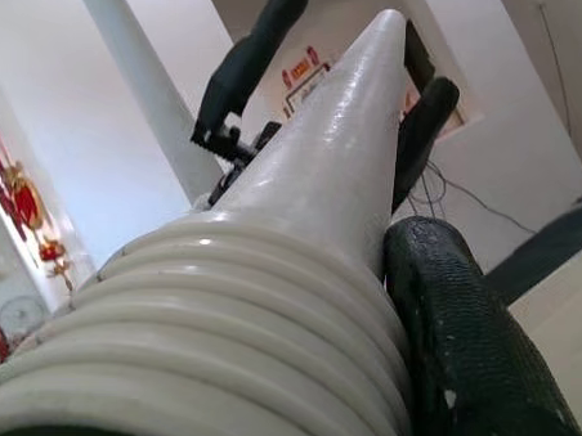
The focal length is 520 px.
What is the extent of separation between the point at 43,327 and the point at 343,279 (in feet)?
0.136

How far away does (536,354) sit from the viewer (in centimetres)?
6.4

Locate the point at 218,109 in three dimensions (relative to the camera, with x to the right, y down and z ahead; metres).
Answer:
(-0.031, -0.046, 0.223)

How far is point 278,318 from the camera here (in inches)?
2.68

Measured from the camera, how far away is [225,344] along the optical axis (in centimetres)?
6.6

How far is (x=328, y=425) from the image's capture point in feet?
0.206

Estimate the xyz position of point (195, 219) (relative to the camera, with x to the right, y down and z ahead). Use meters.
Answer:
(-0.013, 0.000, 0.072)

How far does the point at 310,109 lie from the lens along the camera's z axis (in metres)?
0.122

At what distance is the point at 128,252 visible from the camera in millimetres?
75

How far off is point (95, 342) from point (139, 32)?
0.368 meters

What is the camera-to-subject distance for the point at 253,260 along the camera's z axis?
2.67 inches

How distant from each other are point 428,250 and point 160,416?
4.3 centimetres

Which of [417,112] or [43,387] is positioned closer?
[43,387]

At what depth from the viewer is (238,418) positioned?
6.0 centimetres

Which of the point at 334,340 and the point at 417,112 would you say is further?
the point at 417,112

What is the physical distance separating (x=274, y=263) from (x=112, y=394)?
23mm

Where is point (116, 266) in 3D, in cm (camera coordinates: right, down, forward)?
(-2.5, 0.7, 7.6)

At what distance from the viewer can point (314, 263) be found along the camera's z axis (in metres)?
0.067

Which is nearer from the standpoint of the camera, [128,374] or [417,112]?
[128,374]

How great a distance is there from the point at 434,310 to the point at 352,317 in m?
0.011
